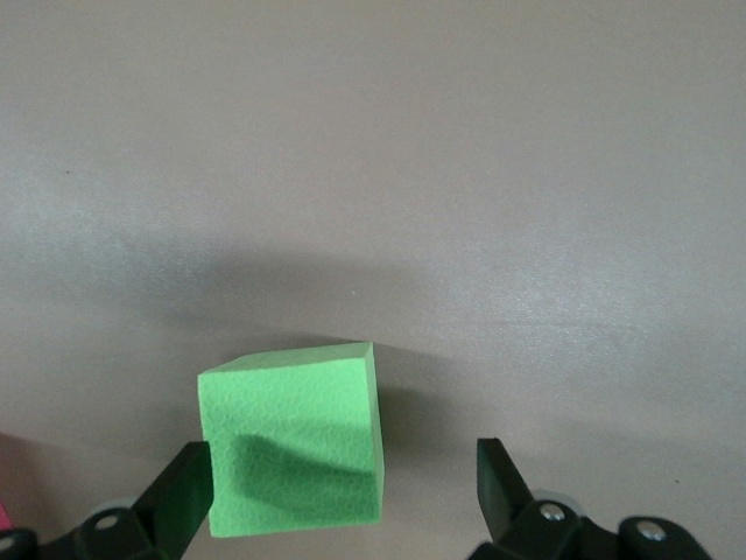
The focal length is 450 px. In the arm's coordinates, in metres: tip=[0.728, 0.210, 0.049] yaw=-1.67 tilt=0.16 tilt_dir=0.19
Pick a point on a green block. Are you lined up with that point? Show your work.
Green block: at (291, 425)
Going straight down, the gripper lands at: (346, 446)
Gap right in the image: about -0.017 m
Gap up in the image: about 0.009 m
Image right, in the arm's axes = (cos(yaw), sin(yaw)) = (cos(-1.67), sin(-1.67)) = (-0.099, -0.995)
Image up, in the arm's axes = (-sin(yaw), cos(yaw)) = (0.995, -0.099)
Move = gap right * image right + gap up * image up = -0.017 * (-0.099, -0.995) + 0.009 * (0.995, -0.099) = (0.011, 0.016) m
Target = tip + move = (0.728, 0.210) + (0.011, 0.016) = (0.739, 0.226) m
Distance to move = sqrt(0.011^2 + 0.016^2) = 0.019 m
Lined up (within 0.02 m)? 0.019 < 0.02, so yes
